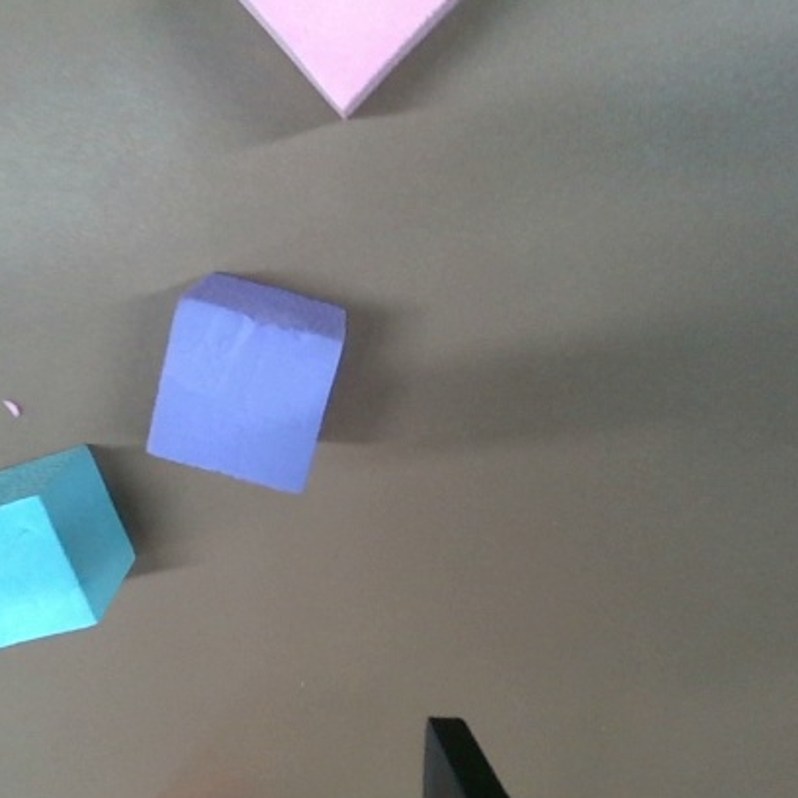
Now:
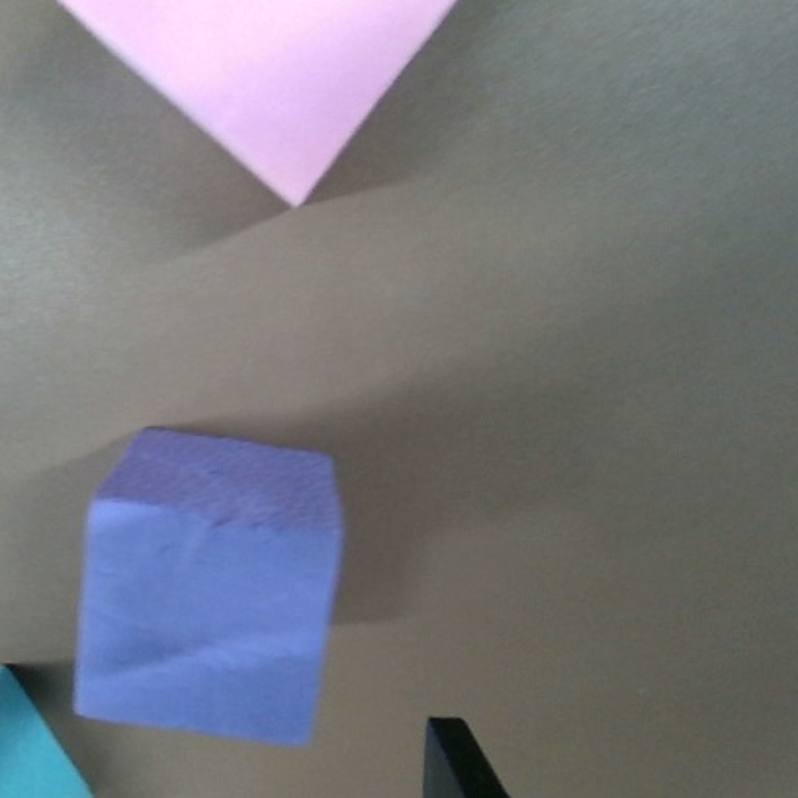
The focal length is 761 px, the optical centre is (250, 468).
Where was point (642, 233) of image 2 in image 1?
[593, 169]
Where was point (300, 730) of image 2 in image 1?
[297, 481]
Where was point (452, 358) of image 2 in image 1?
[444, 247]
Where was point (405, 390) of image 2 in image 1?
[407, 266]
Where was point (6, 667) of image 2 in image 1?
[86, 446]
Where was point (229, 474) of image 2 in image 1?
[272, 304]
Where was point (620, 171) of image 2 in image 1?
[582, 120]
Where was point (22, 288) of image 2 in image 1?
[140, 156]
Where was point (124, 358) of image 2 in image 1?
[206, 218]
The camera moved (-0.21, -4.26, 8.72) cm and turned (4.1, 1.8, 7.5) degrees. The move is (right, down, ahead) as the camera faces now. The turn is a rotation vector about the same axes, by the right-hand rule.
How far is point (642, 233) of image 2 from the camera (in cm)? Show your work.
Match in image 1: (593, 169)
Lens distortion: small
Corrected for the turn = (593, 169) rotated by (-4.1, -1.8, -7.5) degrees = (519, 195)
Shift in x = 519 - 642 = -123 px
Pixels from centre = 519 - 250 = 269 px
Depth = (focal length · move right - pixels from centre · move ahead) / shift = (761 · (-0.21) - 269 · 8.72) / (-123) = (-159.81 - 2345.68) / (-123) = -2505.49 / (-123) = 20.4 cm
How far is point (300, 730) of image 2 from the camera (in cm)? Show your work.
Match in image 1: (297, 481)
Lens distortion: small
Corrected for the turn = (297, 481) rotated by (-4.1, -1.8, -7.5) degrees = (278, 531)
Shift in y = 531 - 730 = -199 px
Pixels from centre = 531 - 468 = 63 px
Depth = (focal length · move down - pixels from centre · move ahead) / shift = (761 · (-4.26) - 63 · 8.72) / (-199) = (-3241.86 - 549.36) / (-199) = -3791.22 / (-199) = 19.1 cm
